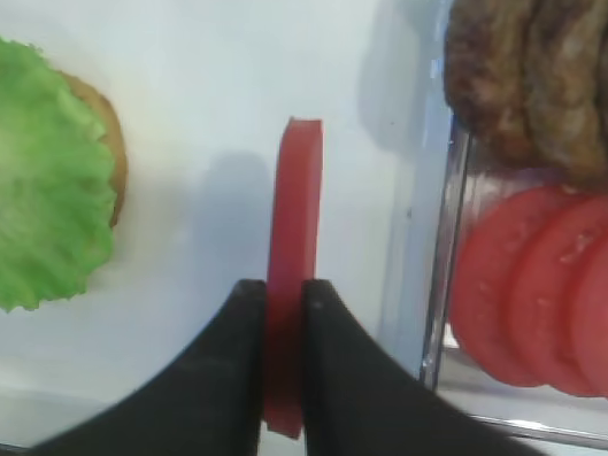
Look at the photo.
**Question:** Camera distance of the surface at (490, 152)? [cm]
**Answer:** 17.9

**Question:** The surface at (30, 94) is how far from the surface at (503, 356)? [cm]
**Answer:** 20.8

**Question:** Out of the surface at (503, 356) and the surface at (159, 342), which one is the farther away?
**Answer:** surface at (159, 342)

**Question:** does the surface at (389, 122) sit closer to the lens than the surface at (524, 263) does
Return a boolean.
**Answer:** false

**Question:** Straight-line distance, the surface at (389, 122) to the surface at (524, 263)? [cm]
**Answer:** 7.7

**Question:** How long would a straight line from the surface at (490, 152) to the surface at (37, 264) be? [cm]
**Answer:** 18.7

